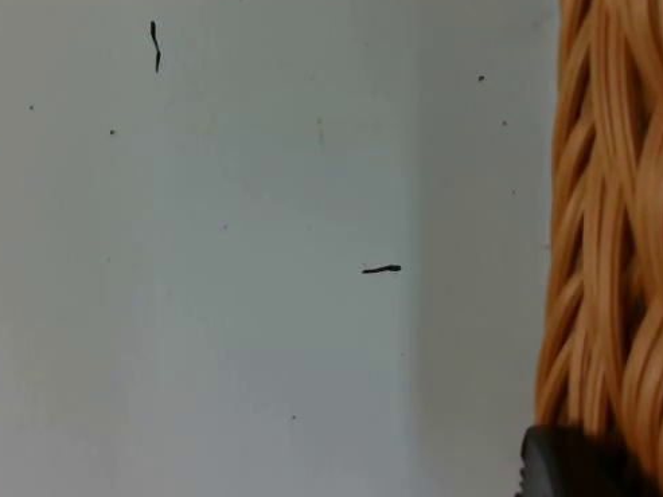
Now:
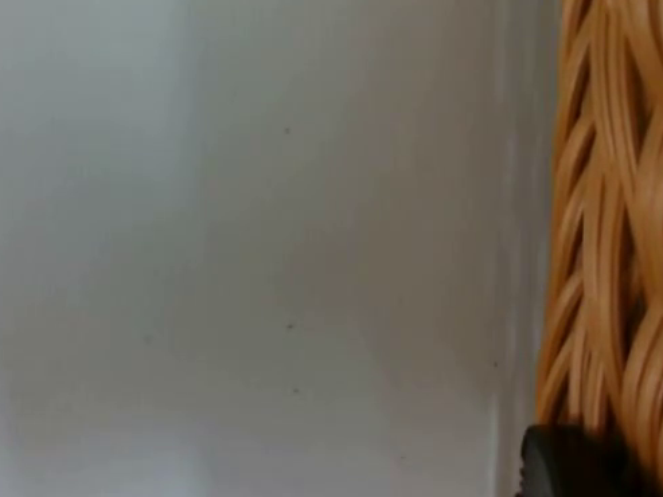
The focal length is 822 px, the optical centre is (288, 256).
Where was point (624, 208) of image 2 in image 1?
moved
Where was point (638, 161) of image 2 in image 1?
moved
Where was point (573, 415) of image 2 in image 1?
on the gripper
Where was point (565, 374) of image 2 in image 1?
on the gripper
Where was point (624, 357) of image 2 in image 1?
on the gripper
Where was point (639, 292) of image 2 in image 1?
on the gripper
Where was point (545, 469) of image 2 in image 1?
on the gripper
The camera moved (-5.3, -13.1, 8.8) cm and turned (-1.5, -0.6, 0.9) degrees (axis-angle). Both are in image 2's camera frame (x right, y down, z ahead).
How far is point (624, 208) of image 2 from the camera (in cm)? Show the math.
Match in image 1: it moved, so can't triangulate
Depth by eye ≈ 10.6 cm
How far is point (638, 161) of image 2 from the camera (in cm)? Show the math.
Match in image 1: it moved, so can't triangulate
Depth by eye ≈ 10.2 cm
